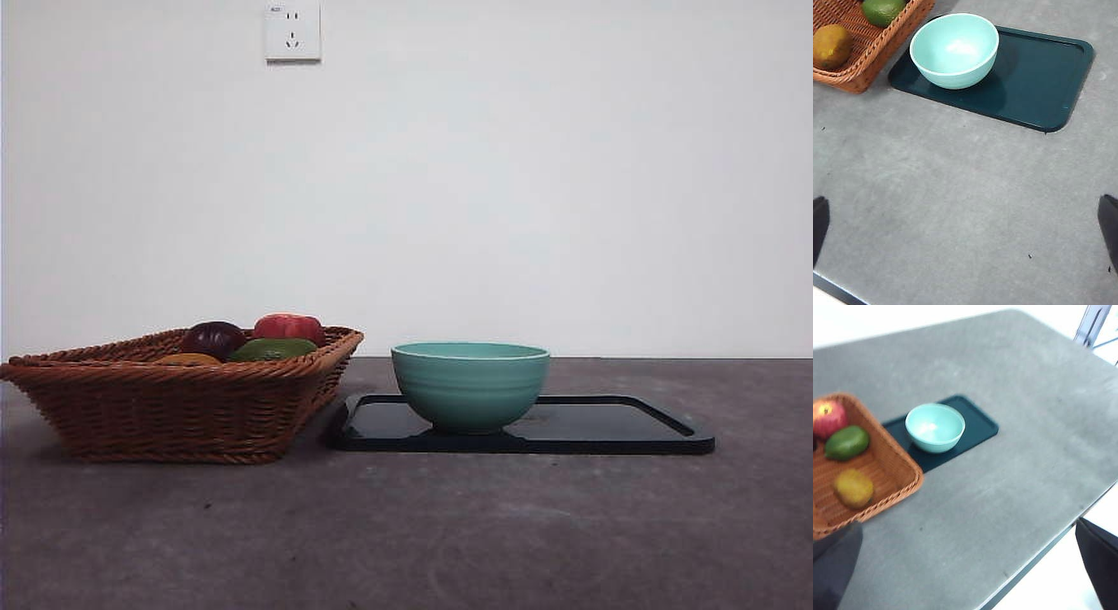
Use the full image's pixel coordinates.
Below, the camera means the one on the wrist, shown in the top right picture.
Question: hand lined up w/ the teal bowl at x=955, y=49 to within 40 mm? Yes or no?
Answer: yes

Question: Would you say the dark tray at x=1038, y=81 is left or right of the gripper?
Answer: right

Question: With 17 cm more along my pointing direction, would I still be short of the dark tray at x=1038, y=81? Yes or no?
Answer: yes

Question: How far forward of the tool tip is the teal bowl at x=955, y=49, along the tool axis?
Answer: ~43 cm

